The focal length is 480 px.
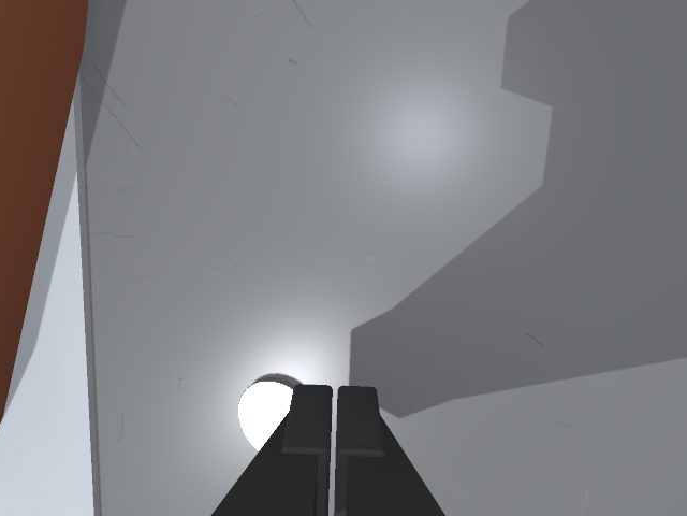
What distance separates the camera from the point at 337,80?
94 millimetres

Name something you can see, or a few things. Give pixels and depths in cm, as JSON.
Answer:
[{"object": "coin", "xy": [264, 409], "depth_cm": 11.6}]

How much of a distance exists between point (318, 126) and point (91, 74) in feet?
0.203

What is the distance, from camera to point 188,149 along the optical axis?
4.33 inches

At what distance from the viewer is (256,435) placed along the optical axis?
11.8 cm

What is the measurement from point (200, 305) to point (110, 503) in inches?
3.22

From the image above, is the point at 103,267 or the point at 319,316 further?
the point at 103,267

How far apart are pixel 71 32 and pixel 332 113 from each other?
0.065 meters

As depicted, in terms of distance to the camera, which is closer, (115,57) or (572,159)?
(572,159)

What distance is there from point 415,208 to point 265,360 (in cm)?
5.2

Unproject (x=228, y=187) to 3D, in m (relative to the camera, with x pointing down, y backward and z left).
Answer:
(-0.016, -0.108, 0.026)

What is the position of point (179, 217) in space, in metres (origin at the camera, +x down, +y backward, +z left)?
(-0.010, -0.115, 0.040)

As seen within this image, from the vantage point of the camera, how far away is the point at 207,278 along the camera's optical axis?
116mm

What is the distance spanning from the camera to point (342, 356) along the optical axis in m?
0.107

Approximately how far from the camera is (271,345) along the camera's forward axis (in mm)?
113

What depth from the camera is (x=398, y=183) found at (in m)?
0.094

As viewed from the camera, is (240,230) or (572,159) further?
(240,230)

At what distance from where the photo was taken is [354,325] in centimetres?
10.4
